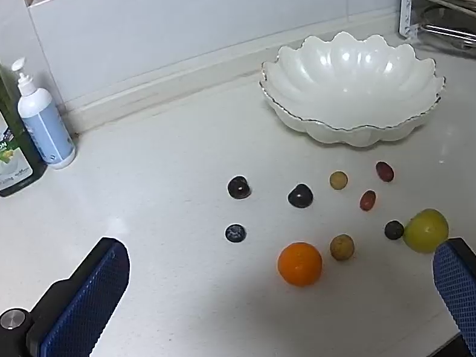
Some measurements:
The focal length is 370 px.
Question: Width across the orange seen at (300, 263), please. Report lengths in cm. Answer in JSON.
Answer: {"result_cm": 4.4}

Question: Which one's further back, the orange seen at (300, 263) or the white scalloped bowl? Answer in JSON.
Answer: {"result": "white scalloped bowl"}

Question: Estimate the distance that separates the orange seen at (300, 263) and the white scalloped bowl seen at (360, 93). Report lengths in cm. Answer in JSON.
Answer: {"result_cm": 35.0}

Question: Guess how far the yellow-green fruit seen at (427, 230) is from the lens. Report lengths in cm. Answer in JSON.
Answer: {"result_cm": 35.1}

